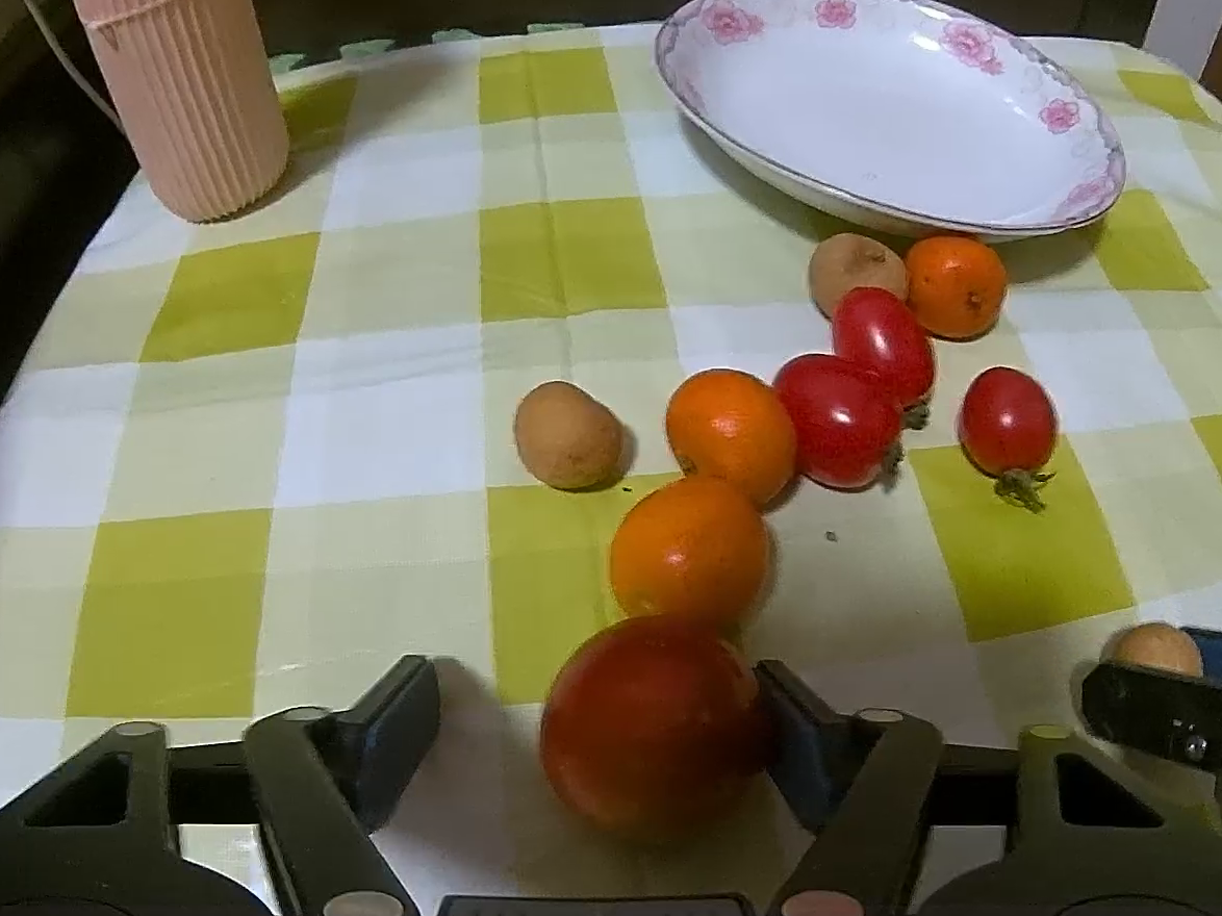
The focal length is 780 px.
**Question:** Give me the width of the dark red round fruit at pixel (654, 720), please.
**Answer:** 0.04 m

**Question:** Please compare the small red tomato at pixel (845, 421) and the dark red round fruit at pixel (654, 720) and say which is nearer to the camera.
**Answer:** the dark red round fruit

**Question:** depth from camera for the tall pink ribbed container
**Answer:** 0.19 m

